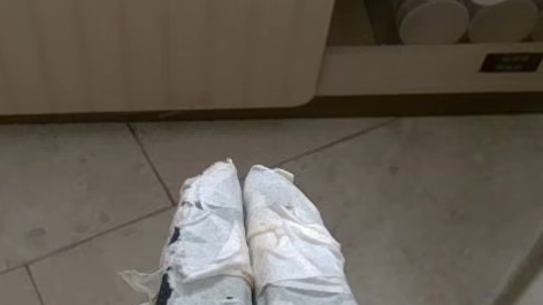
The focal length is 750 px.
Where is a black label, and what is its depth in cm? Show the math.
Position in the image: (502, 63)
Edge pixels: (482, 62), (541, 62)
Size in the image = 541 − 482 = 59 px
Actual size ≈ 7.2 cm
Distance from the camera = focal length × actual size ÷ size in the image = 750 × 7.2 ÷ 59 = 91.5 cm
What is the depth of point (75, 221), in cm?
90.4
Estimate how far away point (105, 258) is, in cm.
87.8
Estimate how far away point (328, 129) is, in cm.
98.2
